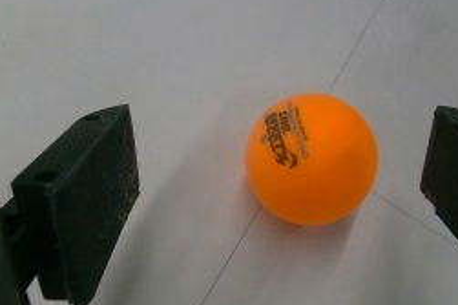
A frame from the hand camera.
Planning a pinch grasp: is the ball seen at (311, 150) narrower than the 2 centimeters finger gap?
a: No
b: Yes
a
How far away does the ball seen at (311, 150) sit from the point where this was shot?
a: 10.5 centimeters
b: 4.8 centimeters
a
